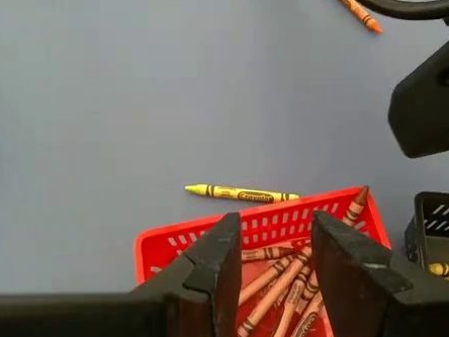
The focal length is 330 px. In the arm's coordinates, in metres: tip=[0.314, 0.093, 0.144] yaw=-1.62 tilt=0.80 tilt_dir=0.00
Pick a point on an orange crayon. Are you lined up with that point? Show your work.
Orange crayon: at (300, 262)
Where the gripper would land, going straight down: (269, 286)
Gap right in the picture ≈ 0.023 m
Gap up in the picture ≈ 0.015 m
Picture right, in the arm's axes = (cos(yaw), sin(yaw)) = (cos(-1.62), sin(-1.62)) = (-0.049, -0.999)
Picture up, in the arm's axes = (-sin(yaw), cos(yaw)) = (0.999, -0.049)
Move = gap right × picture right + gap up × picture up = 0.023 × (-0.049, -0.999) + 0.015 × (0.999, -0.049) = (0.014, -0.024) m
New position = tip + move = (0.314, 0.093) + (0.014, -0.024) = (0.328, 0.069) m
Length of the move = √(0.014² + (-0.024)²) = 0.028 m
Lined up (within 0.02 m)? 0.028 ≥ 0.02, so no
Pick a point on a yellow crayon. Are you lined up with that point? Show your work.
Yellow crayon: at (206, 189)
Where the gripper would land, going straight down: (269, 286)
Gap right in the picture ≈ -0.049 m
Gap up in the picture ≈ 0.075 m
Picture right, in the arm's axes = (cos(yaw), sin(yaw)) = (cos(-1.62), sin(-1.62)) = (-0.049, -0.999)
Picture up, in the arm's axes = (-sin(yaw), cos(yaw)) = (0.999, -0.049)
Move = gap right × picture right + gap up × picture up = -0.049 × (-0.049, -0.999) + 0.075 × (0.999, -0.049) = (0.077, 0.045) m
New position = tip + move = (0.314, 0.093) + (0.077, 0.045) = (0.391, 0.138) m
Length of the move = √(0.077² + 0.045²) = 0.089 m
Lined up (within 0.02 m)? 0.089 ≥ 0.02, so no
